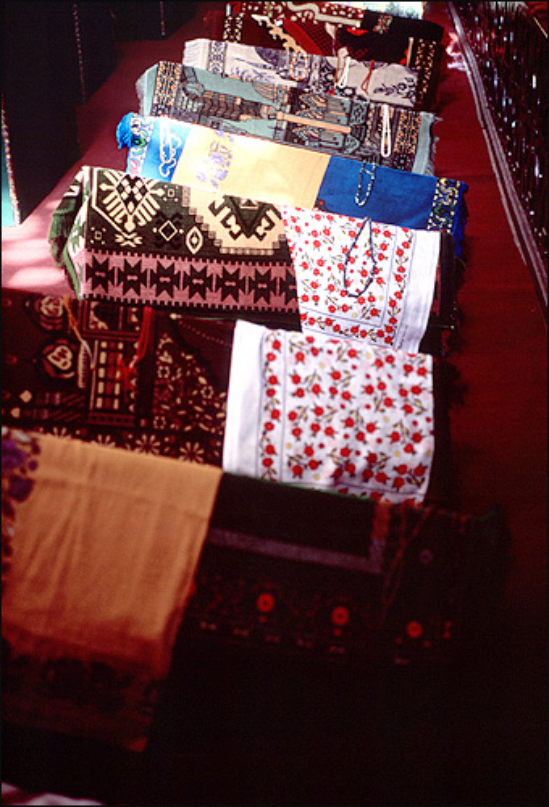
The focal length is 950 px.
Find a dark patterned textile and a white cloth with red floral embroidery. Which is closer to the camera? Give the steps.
Dark patterned textile: pixel (343, 577), depth ≈ 127.4 cm
White cloth with red floral embroidery: pixel (330, 413), depth ≈ 143.1 cm
Comparison: 127.4 < 143.1
Closer: dark patterned textile
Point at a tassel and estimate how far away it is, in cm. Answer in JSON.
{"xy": [139, 354], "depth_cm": 143.7}
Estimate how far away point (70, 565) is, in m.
1.213
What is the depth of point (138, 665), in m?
1.219
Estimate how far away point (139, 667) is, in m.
1.220
